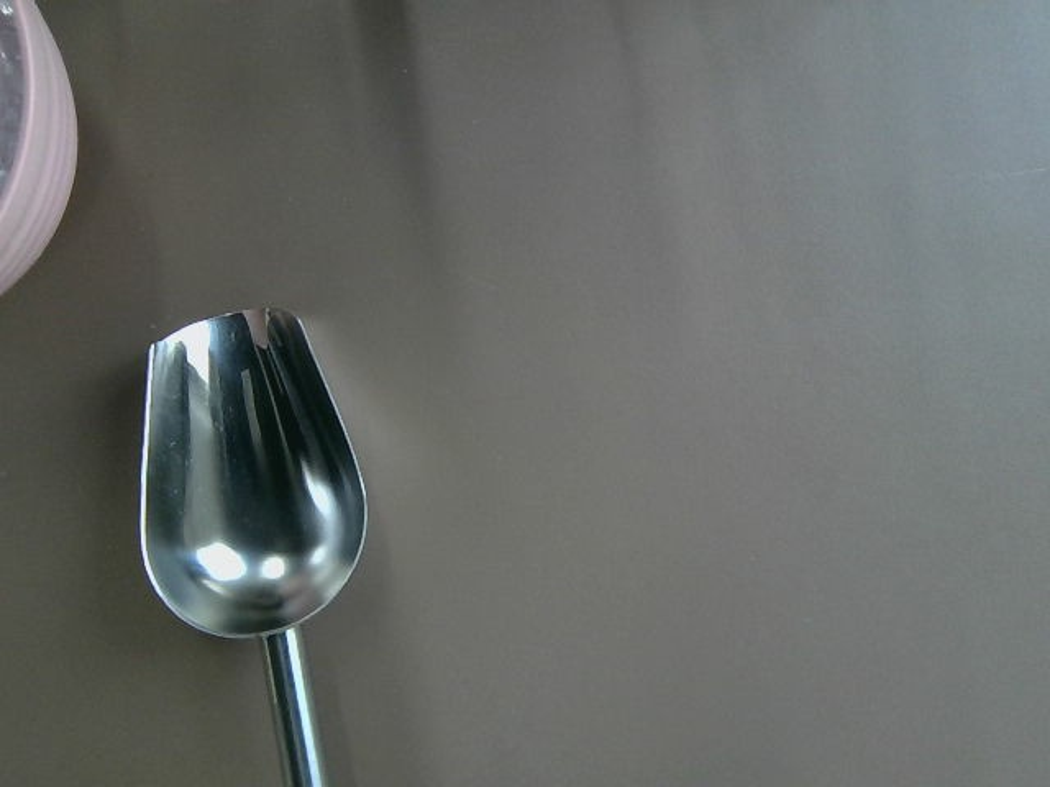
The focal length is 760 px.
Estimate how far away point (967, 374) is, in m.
0.380
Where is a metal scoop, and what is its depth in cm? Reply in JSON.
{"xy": [253, 492], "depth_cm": 33.8}
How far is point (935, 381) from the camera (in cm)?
37.9
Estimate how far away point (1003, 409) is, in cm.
38.1
